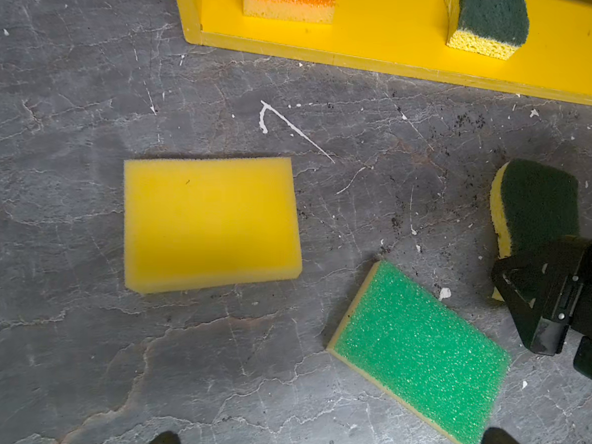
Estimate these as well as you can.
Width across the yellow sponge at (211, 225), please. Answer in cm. 9.8 centimeters
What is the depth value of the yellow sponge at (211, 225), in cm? 19.9 centimeters
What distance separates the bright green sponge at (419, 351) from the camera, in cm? 22.4 centimeters
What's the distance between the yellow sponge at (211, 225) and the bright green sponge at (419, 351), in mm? 153 millimeters
